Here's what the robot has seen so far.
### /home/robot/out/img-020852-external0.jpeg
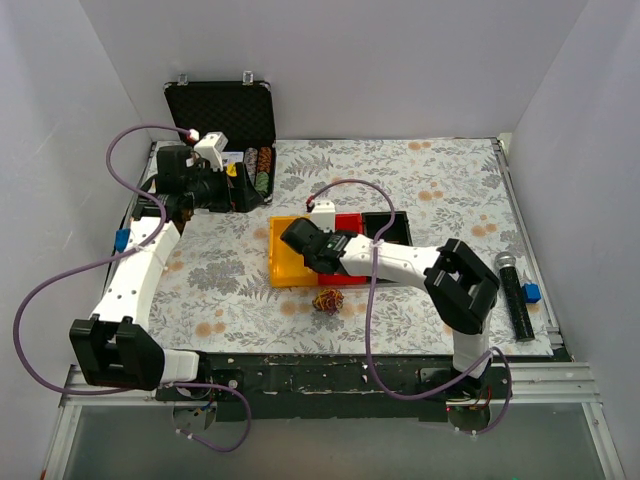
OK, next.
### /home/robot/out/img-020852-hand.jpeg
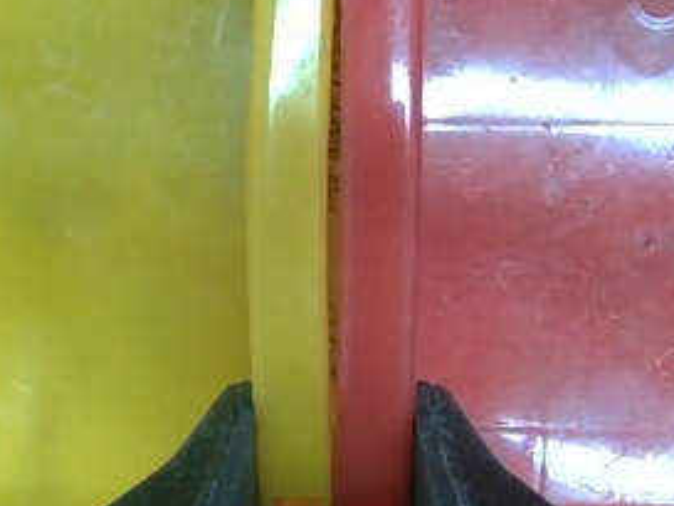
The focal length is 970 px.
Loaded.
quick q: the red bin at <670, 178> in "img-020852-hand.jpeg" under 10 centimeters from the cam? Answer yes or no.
No.
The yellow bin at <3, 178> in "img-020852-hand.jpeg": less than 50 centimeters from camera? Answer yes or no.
Yes.
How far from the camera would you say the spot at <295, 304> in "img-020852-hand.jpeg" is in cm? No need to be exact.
12 centimeters.
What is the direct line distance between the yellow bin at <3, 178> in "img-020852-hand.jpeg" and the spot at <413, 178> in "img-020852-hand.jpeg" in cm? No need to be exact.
11 centimeters.
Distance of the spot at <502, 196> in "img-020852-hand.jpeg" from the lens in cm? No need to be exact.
20 centimeters.
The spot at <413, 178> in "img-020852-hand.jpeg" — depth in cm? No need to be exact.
13 centimeters.
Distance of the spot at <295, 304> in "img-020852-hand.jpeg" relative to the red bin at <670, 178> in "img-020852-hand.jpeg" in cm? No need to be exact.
11 centimeters.
